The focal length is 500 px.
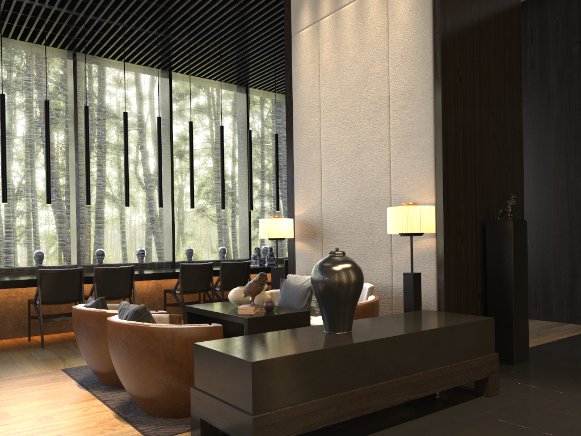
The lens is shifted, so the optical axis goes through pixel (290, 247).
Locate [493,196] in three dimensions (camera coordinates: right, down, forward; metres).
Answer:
(1.82, -0.46, 4.51)

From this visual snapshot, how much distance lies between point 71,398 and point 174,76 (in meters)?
6.43

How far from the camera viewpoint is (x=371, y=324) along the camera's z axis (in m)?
3.19

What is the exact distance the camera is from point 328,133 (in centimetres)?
520

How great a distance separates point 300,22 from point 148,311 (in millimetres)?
3940

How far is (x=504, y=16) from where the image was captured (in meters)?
4.63

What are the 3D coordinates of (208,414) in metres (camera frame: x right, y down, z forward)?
(-0.41, 0.84, 2.54)

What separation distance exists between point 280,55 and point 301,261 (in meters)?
3.80

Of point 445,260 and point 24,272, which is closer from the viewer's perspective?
point 445,260

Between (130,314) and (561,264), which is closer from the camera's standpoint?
(130,314)

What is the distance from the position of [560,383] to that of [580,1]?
4.87m

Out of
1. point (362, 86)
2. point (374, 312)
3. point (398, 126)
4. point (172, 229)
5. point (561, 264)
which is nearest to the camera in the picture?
point (374, 312)

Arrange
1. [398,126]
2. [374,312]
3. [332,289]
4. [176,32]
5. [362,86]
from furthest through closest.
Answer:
[176,32]
[362,86]
[398,126]
[374,312]
[332,289]

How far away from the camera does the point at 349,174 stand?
496 cm

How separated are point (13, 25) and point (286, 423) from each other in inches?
260

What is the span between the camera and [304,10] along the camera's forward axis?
5.48 m

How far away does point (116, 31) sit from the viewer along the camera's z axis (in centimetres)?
673

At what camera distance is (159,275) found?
6.57 meters

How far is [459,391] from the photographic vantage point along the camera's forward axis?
136 inches

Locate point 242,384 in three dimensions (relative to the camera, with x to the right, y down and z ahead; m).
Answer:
(-0.22, 0.62, 2.29)

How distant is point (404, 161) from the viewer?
4399mm

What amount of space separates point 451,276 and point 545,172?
10.6ft

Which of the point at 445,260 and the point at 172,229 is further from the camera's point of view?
the point at 172,229
